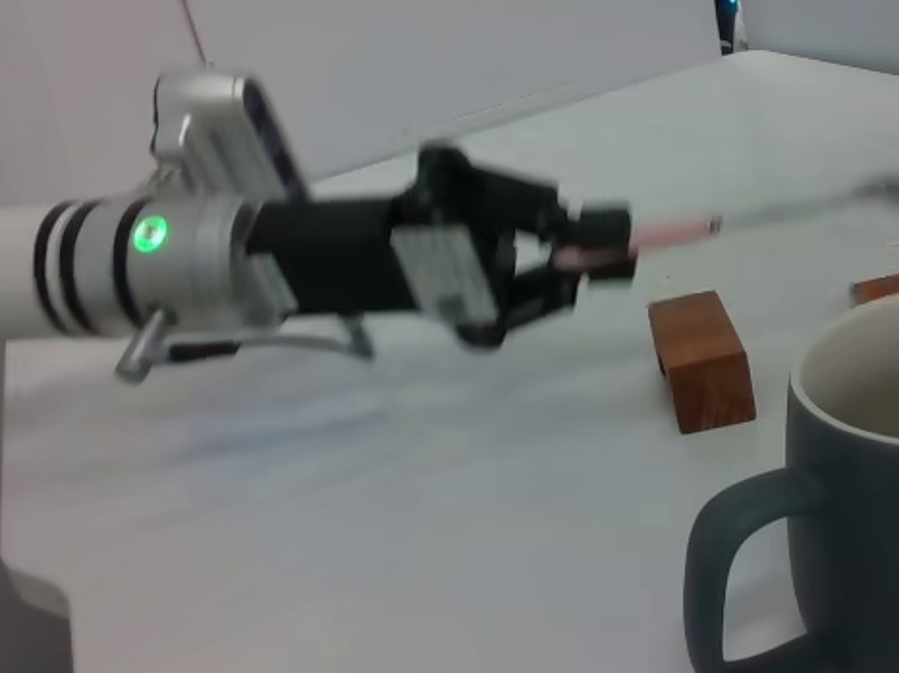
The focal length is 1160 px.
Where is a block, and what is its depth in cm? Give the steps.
Pixel: (703, 359)
Edge pixels: (663, 371), (743, 351)
Size in pixels = sqrt((743 - 663)^2 + (371 - 351)^2) = 82 px
True size: about 3.0 cm
Distance = focal length * true size / size in pixels = 1160 * 3.0 / 82 = 42.4 cm
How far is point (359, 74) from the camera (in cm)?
84.3
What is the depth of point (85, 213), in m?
0.453
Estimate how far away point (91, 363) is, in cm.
61.4
